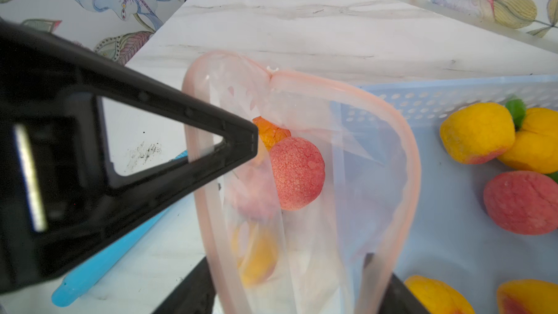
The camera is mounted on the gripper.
Input: Relative to the gripper in the camera image, which side does the peach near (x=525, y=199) leave unoccupied, right or left?
[1] left [2] right
Output: 1
Input: If the image were rotated 180 degrees, which side would the peach be on, left or right?
[1] left [2] right
Output: 1
Input: Would nudging the camera rightward bring the yellow fruit near (x=478, y=128) closer to the middle of the view?
[1] no [2] yes
Output: 2
Input: If you stood in front of the camera facing into its lens, which hand would be on the side of the yellow fruit near (x=478, y=128): right or left?
[1] right [2] left
Output: 2
